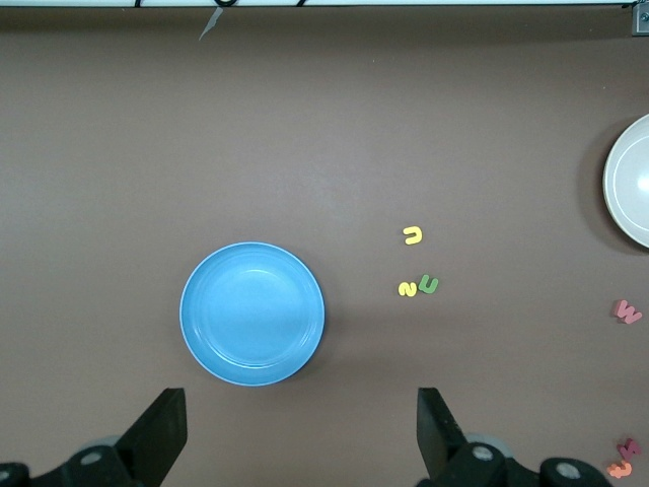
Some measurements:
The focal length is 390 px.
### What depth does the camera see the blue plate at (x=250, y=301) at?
556 millimetres from the camera.

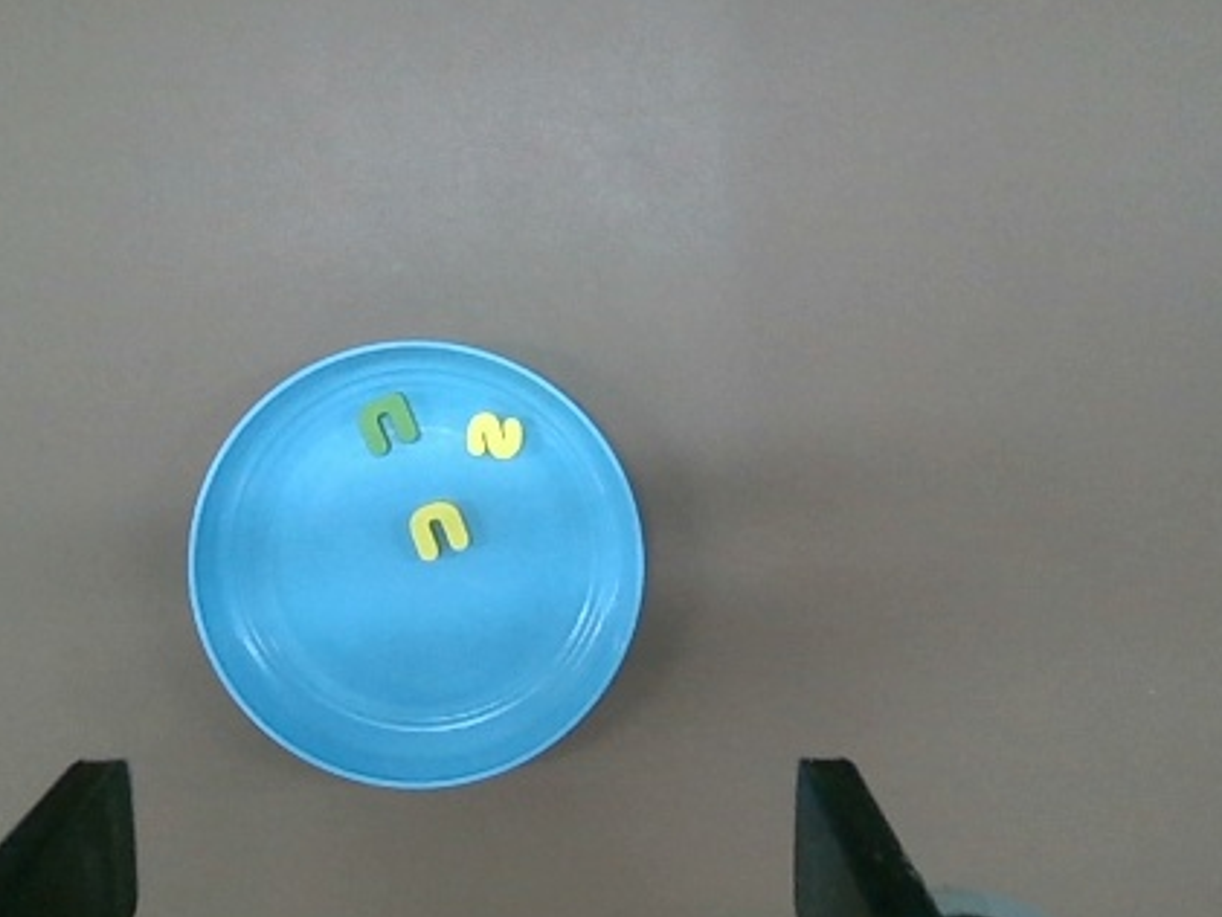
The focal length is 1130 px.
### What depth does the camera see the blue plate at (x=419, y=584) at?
511 millimetres from the camera.

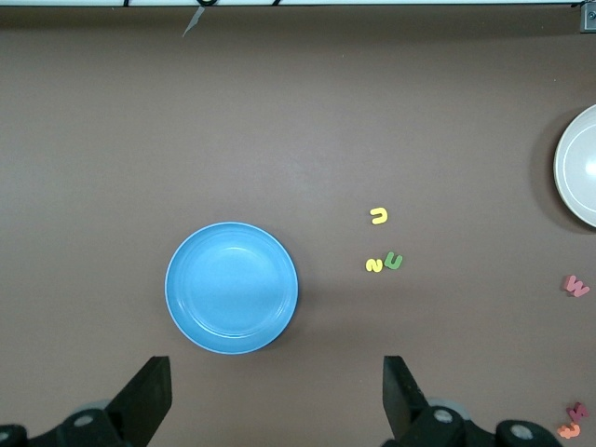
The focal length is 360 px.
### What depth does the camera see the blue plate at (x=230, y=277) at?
556 millimetres from the camera.

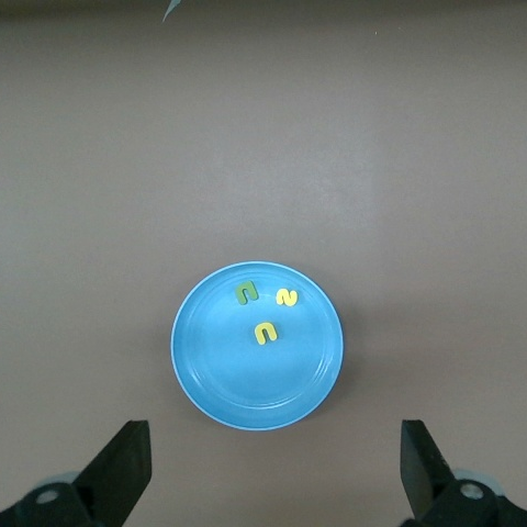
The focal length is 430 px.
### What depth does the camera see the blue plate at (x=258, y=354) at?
511 millimetres from the camera.

